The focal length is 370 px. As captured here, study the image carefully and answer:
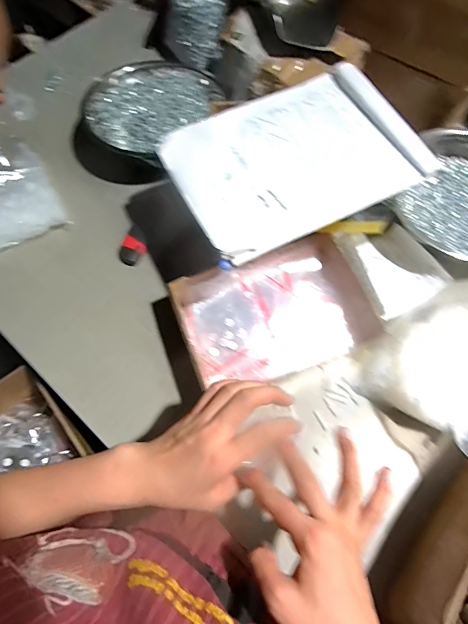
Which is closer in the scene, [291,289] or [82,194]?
[291,289]

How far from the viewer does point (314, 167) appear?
0.477m

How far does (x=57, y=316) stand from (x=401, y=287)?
1.825ft

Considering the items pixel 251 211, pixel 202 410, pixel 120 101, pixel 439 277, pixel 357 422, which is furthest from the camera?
pixel 120 101

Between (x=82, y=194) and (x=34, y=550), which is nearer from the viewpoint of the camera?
(x=34, y=550)

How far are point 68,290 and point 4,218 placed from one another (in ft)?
0.479

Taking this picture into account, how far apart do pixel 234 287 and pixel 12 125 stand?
57.5 centimetres

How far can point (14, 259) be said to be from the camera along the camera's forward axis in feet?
2.027

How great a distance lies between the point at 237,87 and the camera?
60.7 cm

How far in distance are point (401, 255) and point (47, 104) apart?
742mm

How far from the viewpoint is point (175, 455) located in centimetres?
33.6

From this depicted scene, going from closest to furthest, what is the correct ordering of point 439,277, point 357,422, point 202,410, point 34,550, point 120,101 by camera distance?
point 34,550
point 202,410
point 357,422
point 439,277
point 120,101

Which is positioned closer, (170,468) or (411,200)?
(170,468)

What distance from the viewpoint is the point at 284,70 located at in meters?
0.570

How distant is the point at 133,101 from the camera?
2.277 ft

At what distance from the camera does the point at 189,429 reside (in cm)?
35.2

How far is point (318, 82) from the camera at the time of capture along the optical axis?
52.6 cm

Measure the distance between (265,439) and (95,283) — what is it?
0.417 metres

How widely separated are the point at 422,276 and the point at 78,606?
583 mm

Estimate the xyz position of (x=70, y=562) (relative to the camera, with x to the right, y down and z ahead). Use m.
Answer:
(-0.123, 0.188, 0.280)

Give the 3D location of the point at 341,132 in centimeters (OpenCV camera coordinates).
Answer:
(14.4, -23.9, 49.7)

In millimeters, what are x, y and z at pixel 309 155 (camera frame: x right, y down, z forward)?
(98, -205, 486)

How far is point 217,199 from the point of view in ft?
1.490
